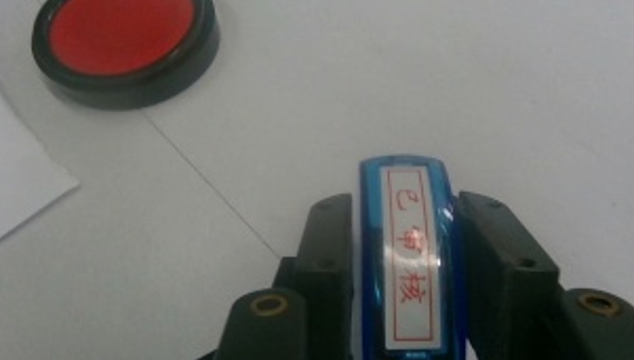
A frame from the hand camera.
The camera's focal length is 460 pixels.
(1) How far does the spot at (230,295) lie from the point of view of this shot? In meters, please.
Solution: 0.14 m.
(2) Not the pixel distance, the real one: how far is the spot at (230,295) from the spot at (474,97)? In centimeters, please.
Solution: Close to 11 cm.
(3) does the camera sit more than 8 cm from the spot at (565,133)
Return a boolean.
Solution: True
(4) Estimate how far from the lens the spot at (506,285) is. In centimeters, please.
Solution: Depth: 7 cm.
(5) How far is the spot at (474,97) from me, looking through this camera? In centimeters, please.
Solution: It's 17 cm away.
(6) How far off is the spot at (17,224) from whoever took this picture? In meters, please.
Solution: Around 0.16 m.
